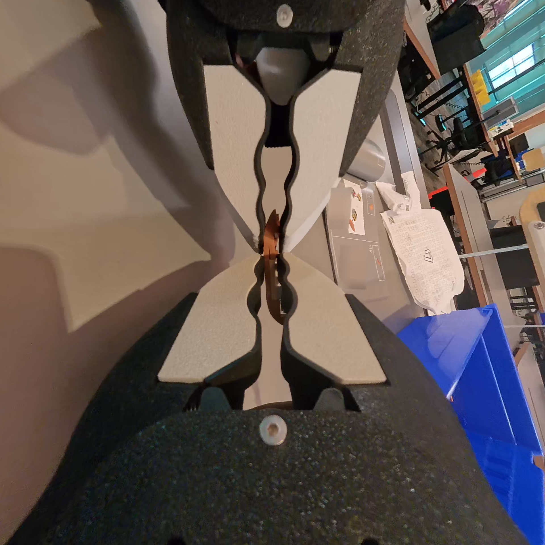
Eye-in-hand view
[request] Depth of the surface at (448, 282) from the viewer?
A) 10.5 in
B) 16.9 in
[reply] B
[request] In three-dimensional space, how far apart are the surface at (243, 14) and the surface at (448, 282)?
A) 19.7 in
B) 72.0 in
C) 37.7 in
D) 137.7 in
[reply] A
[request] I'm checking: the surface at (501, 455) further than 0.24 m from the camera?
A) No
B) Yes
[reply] B
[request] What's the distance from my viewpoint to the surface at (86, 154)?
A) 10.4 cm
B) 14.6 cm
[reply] B
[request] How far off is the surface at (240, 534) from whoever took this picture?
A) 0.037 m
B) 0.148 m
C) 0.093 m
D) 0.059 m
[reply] A
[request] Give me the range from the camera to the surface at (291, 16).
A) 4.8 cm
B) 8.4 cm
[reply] B
